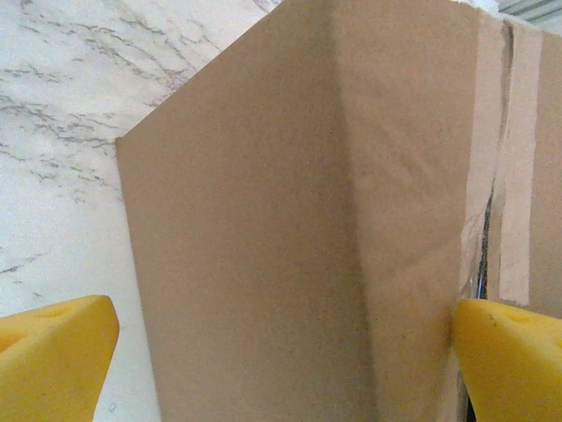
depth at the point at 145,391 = 19 centimetres.
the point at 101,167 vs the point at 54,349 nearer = The point at 54,349.
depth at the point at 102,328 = 9 centimetres.
